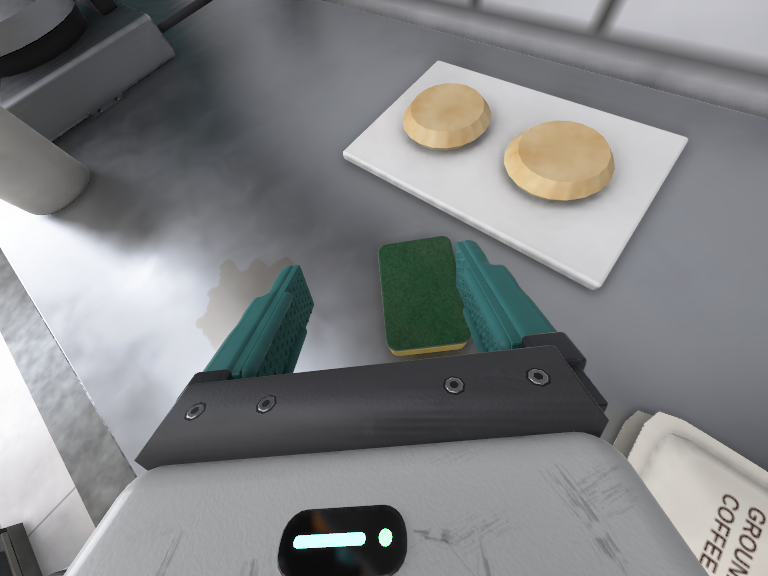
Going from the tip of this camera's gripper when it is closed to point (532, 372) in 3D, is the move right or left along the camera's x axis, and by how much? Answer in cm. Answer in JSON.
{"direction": "right", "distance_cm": 3.4}

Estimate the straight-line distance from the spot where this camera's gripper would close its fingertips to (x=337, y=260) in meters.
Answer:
0.136

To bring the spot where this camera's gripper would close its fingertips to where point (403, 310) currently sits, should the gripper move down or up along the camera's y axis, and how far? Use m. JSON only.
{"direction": "down", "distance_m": 0.025}

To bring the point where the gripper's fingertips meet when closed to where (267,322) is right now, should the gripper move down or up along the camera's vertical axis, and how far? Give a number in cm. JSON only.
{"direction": "down", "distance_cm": 2.1}

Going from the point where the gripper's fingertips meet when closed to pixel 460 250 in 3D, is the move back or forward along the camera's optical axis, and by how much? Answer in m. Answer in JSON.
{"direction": "back", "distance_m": 0.020}

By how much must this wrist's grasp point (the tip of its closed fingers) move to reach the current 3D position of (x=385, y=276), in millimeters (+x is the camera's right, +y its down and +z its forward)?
(4, -3, 76)

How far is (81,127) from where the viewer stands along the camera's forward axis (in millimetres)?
440

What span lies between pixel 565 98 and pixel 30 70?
76.4 cm

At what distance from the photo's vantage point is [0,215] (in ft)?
1.246

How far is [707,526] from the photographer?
0.471ft

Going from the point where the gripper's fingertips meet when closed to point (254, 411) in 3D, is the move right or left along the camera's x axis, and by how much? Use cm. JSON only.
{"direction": "left", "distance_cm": 2.7}

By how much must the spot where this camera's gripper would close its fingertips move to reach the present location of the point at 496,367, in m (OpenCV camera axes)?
(0.028, 0.025, -0.092)

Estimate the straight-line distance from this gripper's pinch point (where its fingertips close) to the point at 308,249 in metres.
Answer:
0.161

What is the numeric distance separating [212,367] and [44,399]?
6.878 feet

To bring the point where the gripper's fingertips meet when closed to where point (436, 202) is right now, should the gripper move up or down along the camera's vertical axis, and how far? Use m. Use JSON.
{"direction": "up", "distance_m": 0.081}

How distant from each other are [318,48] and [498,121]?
13.20 inches

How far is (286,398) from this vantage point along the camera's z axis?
6.3 cm

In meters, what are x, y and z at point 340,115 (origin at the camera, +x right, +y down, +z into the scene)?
(-0.059, -0.234, 0.367)

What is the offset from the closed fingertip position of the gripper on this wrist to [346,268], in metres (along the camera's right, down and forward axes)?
(-0.036, -0.013, 0.121)

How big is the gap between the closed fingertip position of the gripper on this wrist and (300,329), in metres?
0.052
